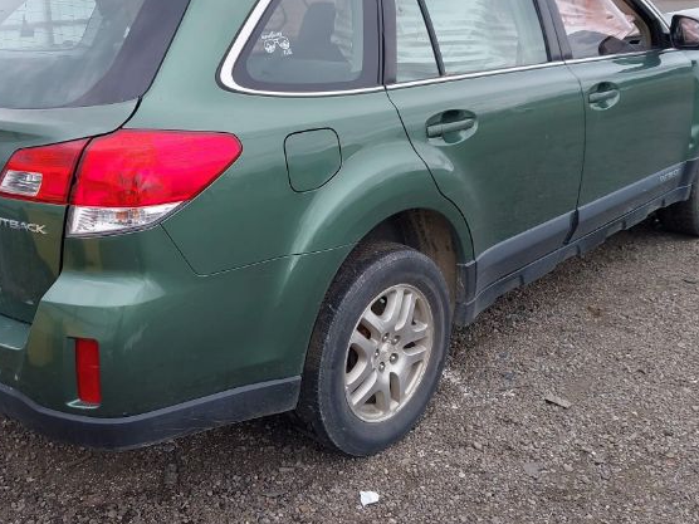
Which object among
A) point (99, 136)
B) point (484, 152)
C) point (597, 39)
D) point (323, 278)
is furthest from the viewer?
point (597, 39)

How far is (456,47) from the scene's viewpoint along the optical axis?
10.5 feet

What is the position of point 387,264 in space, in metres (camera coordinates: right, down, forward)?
(0.12, 0.01, 2.83)

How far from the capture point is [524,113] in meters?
3.35

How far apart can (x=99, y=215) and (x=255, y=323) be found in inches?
21.7

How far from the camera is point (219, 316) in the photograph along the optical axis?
2372 mm

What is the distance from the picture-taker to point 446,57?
10.3ft

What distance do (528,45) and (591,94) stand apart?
1.30 ft

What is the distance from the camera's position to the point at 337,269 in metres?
2.67

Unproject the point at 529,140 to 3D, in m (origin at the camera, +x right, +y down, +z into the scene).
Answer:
(0.70, -0.47, 3.39)

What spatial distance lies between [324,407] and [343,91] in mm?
995

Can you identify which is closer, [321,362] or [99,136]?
[99,136]

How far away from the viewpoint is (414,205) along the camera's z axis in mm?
2876

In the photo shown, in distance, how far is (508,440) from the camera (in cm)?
316

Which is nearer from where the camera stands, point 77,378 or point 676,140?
point 77,378

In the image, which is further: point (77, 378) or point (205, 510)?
point (205, 510)

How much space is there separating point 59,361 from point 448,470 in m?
1.39

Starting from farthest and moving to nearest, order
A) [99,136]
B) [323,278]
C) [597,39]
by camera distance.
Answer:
[597,39]
[323,278]
[99,136]

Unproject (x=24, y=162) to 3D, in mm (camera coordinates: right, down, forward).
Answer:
(-850, -259, 2236)

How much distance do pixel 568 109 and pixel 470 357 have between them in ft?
3.66

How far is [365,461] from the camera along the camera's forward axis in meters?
3.03

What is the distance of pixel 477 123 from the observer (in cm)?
314

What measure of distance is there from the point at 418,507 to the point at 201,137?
1.36 meters
